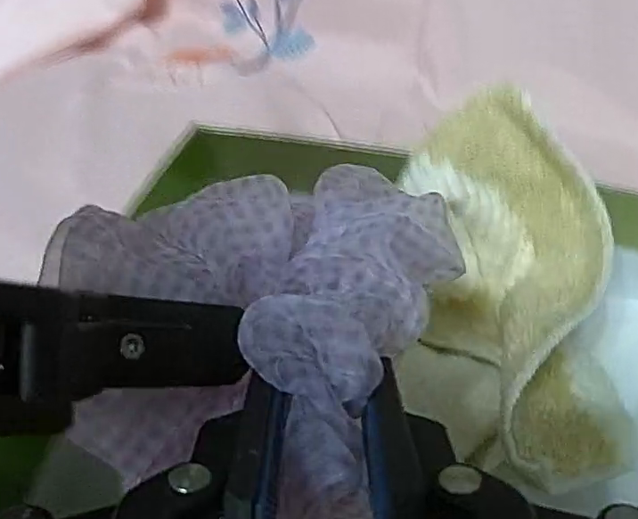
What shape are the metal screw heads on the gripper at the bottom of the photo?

Round

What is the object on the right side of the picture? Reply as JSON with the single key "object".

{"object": "yellow towel"}

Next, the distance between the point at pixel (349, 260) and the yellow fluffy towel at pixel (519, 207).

12.2 cm

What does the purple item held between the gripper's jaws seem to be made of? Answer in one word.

Fabric

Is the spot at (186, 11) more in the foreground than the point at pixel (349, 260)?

No

